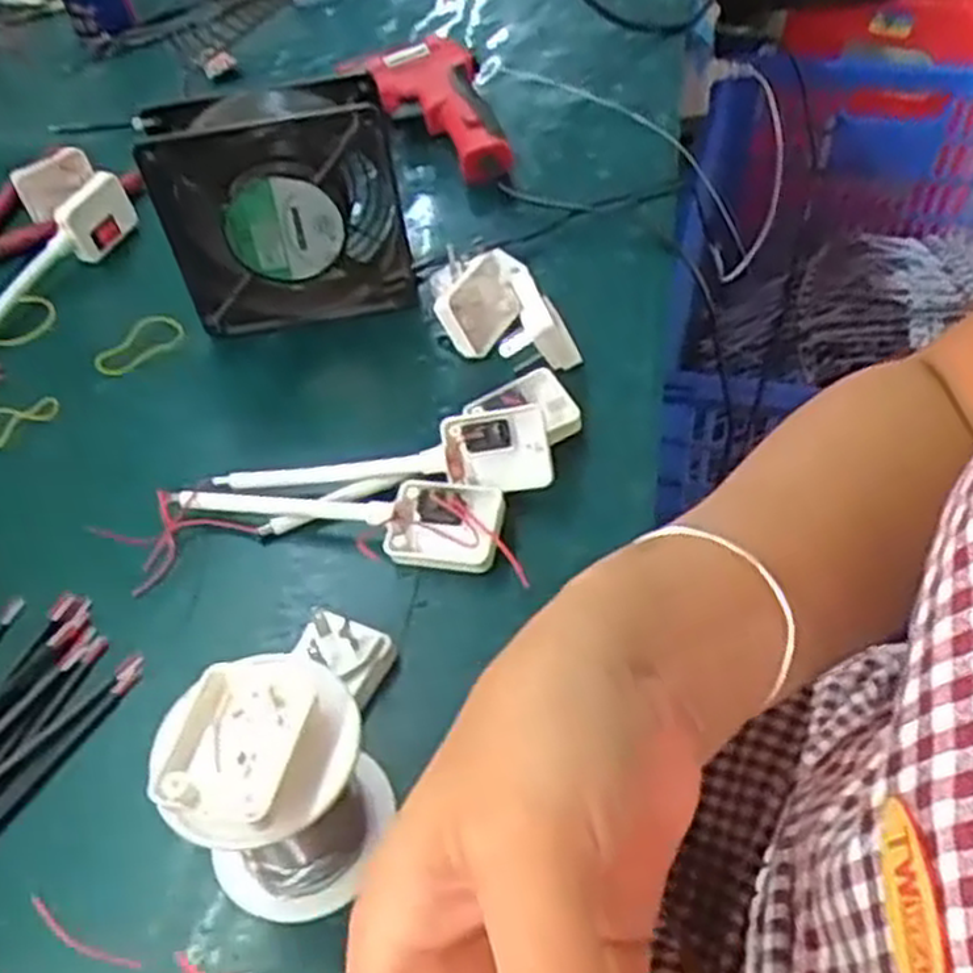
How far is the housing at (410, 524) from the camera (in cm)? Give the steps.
Opposite edges: (174, 497), (500, 532)
Actual span ≈ 14.6 cm
Span in the image = √((500 - 174)² + (532 - 497)²) = 328 px
Focal length ≈ 990 px
Depth = focal length × actual span / span in the image = 990 × 14.6 / 328 = 44.1 cm
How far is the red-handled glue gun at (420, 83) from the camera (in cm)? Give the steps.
Opposite edges: (369, 56), (507, 174)
Actual span ≈ 12.6 cm
Span in the image = √((507 - 369)² + (174 - 56)²) = 182 px
Depth = focal length × actual span / span in the image = 990 × 12.6 / 182 = 68.5 cm
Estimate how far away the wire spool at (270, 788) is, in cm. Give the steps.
Opposite edges: (270, 653), (270, 922)
Actual span ≈ 8.9 cm
Span in the image = 922 - 653 = 269 px
Depth = focal length × actual span / span in the image = 990 × 8.9 / 269 = 32.8 cm
